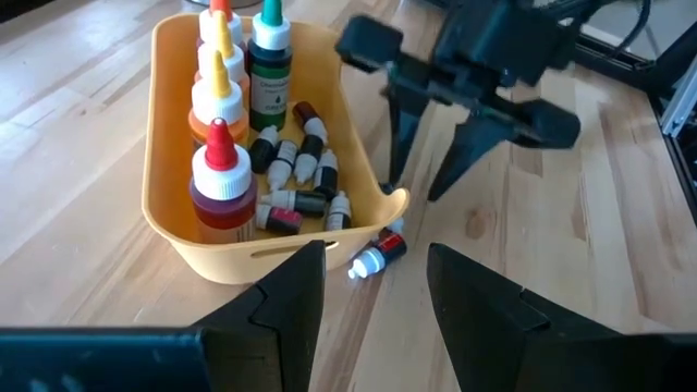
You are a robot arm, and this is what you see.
Which edge of the photo, right or left, is the orange tray near (233, 262) nearer to?
=> Left.
Would the orange tray near (233, 262) be left of centre in a horizontally flipped copy of this image?
=> No.
